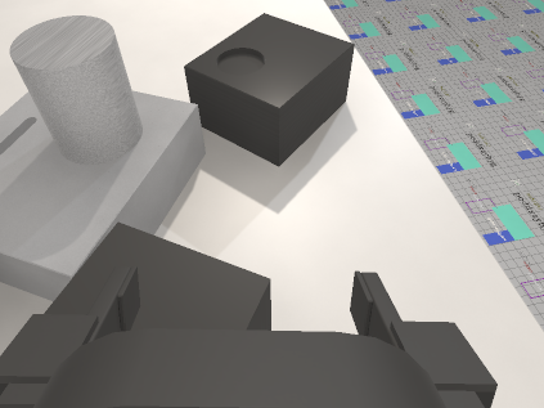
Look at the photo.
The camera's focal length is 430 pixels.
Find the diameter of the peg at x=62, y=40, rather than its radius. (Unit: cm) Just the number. 4.5
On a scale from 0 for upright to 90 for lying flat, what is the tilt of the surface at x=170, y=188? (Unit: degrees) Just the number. 0
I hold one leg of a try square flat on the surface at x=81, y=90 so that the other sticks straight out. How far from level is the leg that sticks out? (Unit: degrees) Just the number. 0
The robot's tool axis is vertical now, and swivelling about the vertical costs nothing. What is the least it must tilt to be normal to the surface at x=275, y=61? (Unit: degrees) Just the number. 0
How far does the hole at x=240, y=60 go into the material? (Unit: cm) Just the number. 0.4
